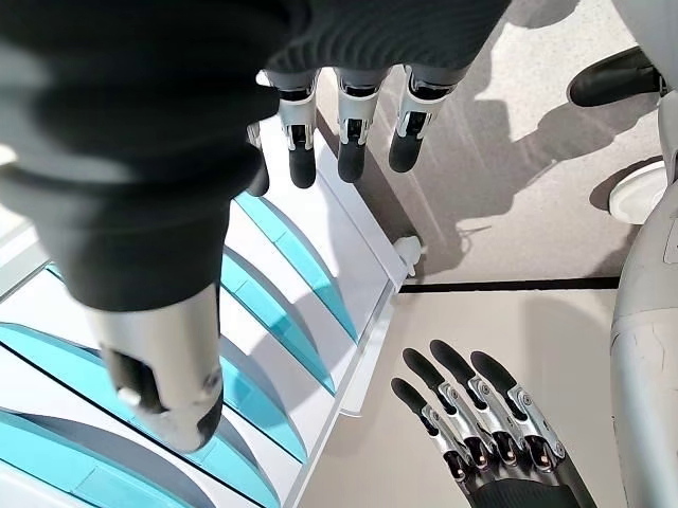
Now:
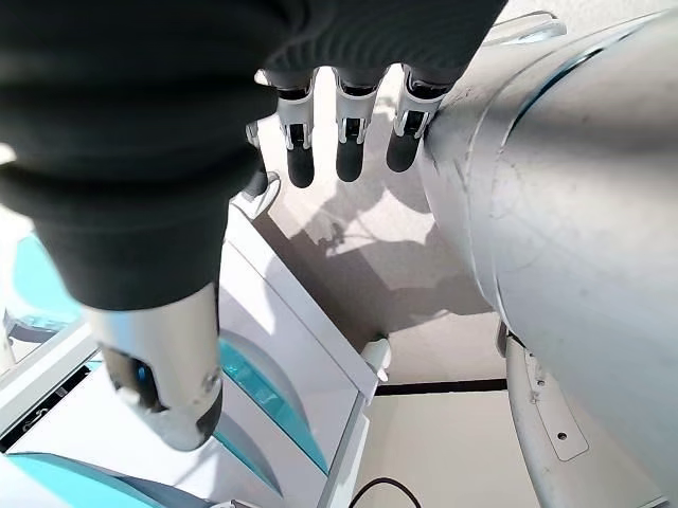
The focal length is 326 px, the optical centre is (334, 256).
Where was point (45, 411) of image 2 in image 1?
hidden
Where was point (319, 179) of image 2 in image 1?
hidden
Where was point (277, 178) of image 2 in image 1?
hidden
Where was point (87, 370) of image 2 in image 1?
hidden
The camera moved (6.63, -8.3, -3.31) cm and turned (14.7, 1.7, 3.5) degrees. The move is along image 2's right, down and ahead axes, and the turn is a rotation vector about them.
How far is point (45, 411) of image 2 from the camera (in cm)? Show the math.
Match in image 1: hidden, so can't triangulate
Estimated depth ~ 41.8 cm
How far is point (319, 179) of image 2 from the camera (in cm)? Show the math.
Match in image 1: hidden, so can't triangulate
Estimated depth ~ 84.6 cm
